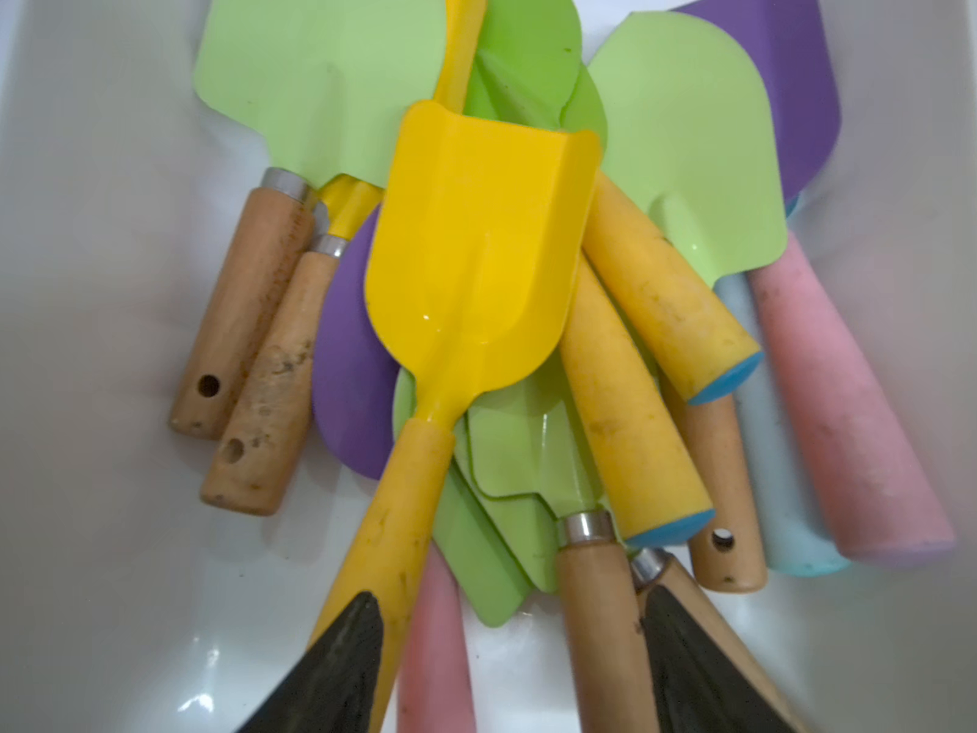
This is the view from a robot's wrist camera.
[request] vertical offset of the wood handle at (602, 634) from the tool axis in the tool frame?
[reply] down by 2.6 cm
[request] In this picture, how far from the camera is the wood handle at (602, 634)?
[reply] 11.6 cm
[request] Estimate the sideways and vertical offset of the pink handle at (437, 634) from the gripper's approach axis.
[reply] left by 2.2 cm and down by 3.1 cm
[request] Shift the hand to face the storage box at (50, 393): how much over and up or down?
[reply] left by 11.0 cm and up by 4.1 cm
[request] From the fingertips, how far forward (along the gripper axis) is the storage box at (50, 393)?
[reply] 2.3 cm
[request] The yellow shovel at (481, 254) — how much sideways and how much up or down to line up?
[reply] left by 0.9 cm and up by 6.2 cm
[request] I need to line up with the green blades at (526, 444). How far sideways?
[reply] right by 0.5 cm
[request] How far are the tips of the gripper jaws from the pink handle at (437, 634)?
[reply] 4.1 cm
